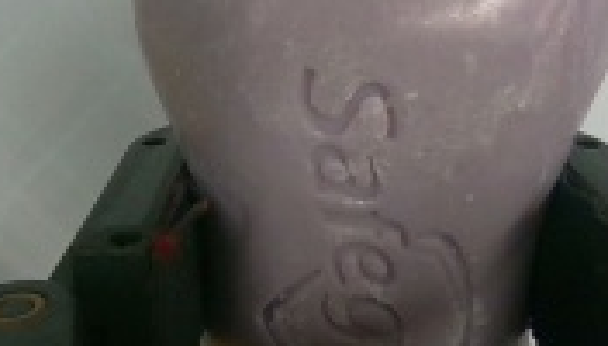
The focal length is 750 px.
Please tell me the depth of pixel x=70, y=50 as seen from the camera. (Unit: mm)
approximately 164 mm

Range to pixel x=264, y=1? (Unit: mm)
approximately 68 mm

Please tell me the depth of pixel x=167, y=292 as seen from the camera. (Unit: mm)
approximately 74 mm

